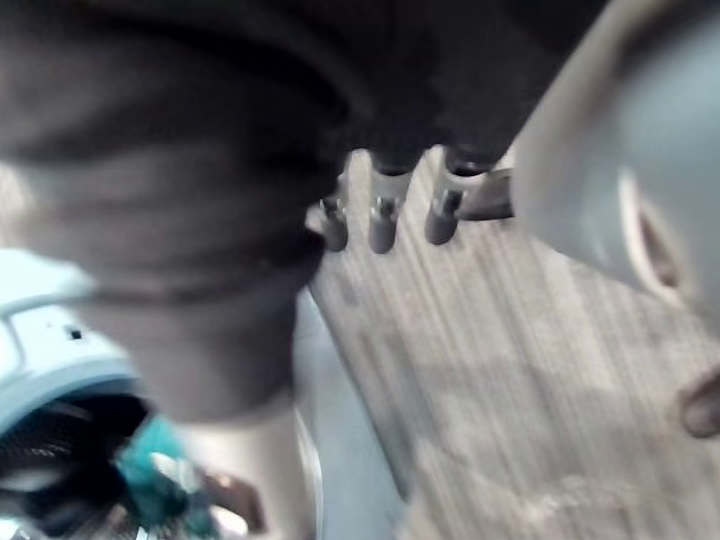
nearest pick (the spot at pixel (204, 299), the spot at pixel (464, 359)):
The spot at pixel (204, 299).
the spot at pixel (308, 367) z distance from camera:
53.9 centimeters.
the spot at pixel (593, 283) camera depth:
47.8 centimeters.
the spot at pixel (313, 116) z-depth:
5.2 centimeters.
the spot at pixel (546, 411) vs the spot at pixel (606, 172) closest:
The spot at pixel (606, 172).
